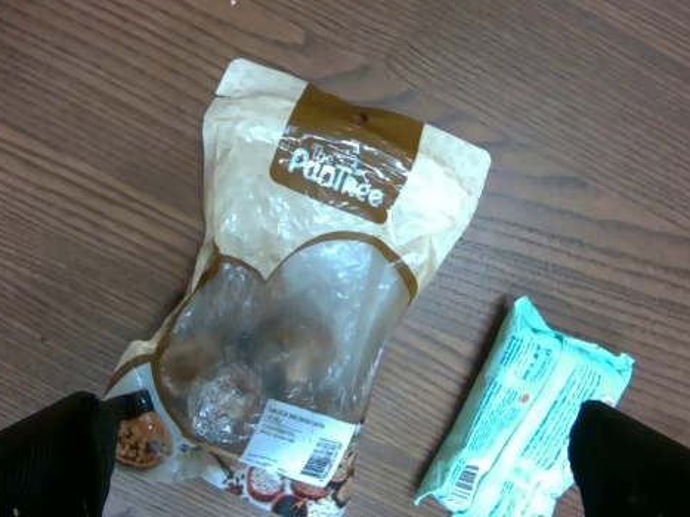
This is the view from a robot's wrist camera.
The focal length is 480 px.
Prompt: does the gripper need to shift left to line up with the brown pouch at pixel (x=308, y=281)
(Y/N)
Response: Y.

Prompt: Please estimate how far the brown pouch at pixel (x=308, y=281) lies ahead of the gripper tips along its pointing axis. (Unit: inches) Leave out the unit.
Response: 5.6

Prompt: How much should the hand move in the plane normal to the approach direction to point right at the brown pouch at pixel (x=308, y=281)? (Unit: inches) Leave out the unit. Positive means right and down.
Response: [-0.6, 1.9]

